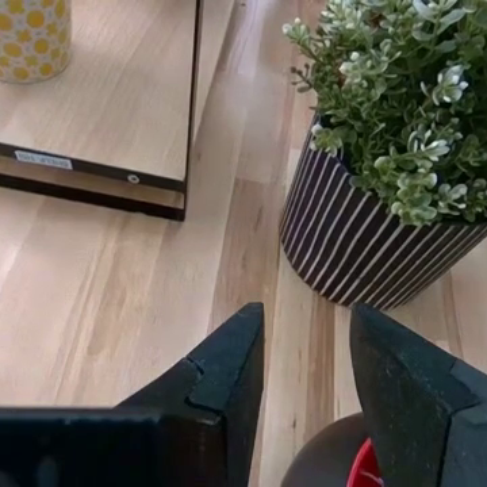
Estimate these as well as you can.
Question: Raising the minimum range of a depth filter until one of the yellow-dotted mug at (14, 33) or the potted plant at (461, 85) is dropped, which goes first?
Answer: the potted plant

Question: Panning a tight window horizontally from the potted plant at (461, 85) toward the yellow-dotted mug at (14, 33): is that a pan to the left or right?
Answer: left

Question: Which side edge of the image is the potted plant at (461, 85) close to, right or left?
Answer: right

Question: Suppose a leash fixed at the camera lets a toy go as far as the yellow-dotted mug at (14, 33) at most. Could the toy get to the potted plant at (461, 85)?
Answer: yes

